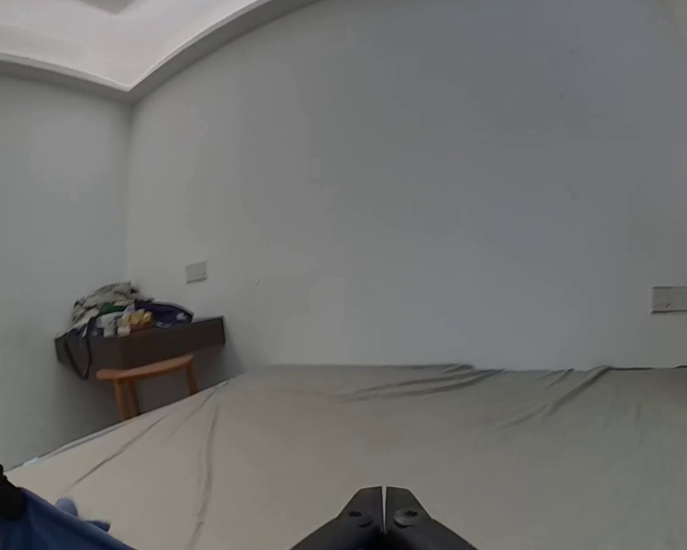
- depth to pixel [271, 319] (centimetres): 163.7
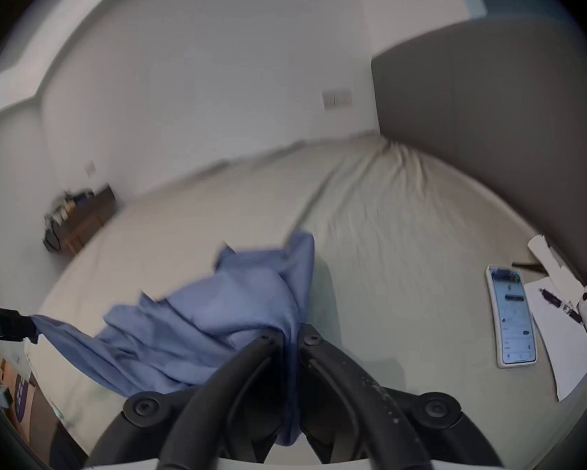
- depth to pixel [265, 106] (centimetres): 106.5
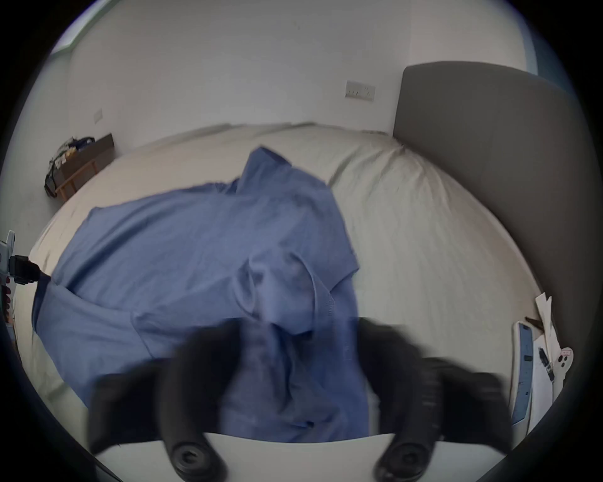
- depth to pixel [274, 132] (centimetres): 69.9
